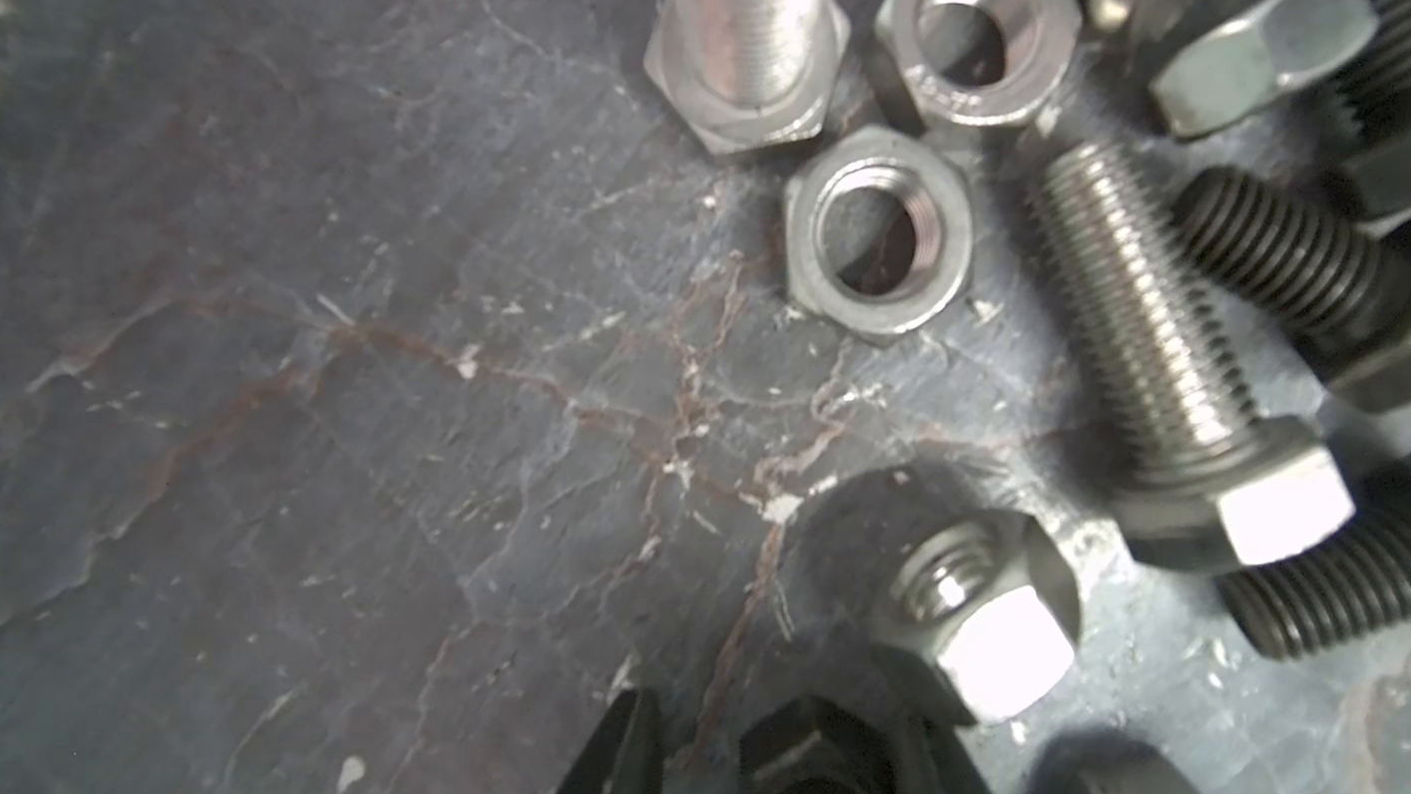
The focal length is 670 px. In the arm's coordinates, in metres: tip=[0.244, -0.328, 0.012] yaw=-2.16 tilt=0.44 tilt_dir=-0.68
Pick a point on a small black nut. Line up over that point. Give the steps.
Small black nut: at (815, 761)
Going straight down, the gripper lands at: (765, 740)
Error right in the picture ≈ 0.007 m
Error up in the picture ≈ 0.001 m
Picture right, in the arm's axes = (cos(yaw), sin(yaw)) = (cos(-2.16), sin(-2.16)) = (-0.556, -0.831)
Picture up, in the arm's axes = (-sin(yaw), cos(yaw)) = (0.831, -0.556)
Move = error right × picture right + error up × picture up = 0.007 × (-0.556, -0.831) + 0.001 × (0.831, -0.556) = (-0.003, -0.006) m
Target = tip + move = (0.244, -0.328) + (-0.003, -0.006) = (0.241, -0.334) m
Distance to move = √((-0.003)² + (-0.006)²) = 0.007 m
Lined up before moving (within 0.02 m)? 0.007 < 0.02, so yes
